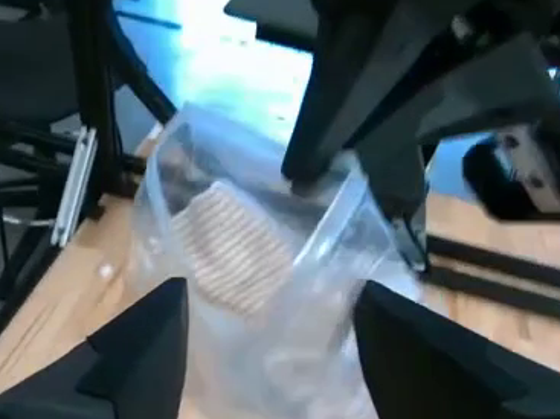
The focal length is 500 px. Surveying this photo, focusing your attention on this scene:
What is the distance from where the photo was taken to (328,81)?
0.138 metres

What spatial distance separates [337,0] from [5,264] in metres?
1.517

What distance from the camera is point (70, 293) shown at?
548 mm

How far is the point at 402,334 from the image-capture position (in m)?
0.086

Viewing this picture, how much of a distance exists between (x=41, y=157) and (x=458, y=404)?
72.6 cm

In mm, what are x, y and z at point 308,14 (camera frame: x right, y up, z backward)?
(49, 346, -885)

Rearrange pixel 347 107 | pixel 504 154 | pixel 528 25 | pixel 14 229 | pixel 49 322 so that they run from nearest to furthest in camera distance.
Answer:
pixel 347 107
pixel 528 25
pixel 504 154
pixel 49 322
pixel 14 229

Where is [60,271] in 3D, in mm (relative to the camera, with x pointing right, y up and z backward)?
(-264, -75, -565)

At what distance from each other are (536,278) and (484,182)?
56.2cm

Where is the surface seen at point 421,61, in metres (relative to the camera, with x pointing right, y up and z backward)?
(0.042, 0.044, -0.152)

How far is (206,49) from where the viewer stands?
2.568 m

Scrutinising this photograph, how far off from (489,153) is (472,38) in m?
0.060

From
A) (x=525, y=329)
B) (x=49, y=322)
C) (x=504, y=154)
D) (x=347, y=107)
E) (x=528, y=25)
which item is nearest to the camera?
(x=347, y=107)

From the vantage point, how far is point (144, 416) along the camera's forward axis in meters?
0.072

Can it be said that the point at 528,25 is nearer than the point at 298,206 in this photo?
No

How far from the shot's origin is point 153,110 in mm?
568

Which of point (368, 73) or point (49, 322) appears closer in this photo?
point (368, 73)

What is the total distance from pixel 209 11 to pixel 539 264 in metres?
2.621

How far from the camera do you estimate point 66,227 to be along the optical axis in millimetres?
602

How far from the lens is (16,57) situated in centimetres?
113.9

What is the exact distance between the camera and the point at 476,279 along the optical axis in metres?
0.670

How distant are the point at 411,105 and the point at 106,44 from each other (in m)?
0.464
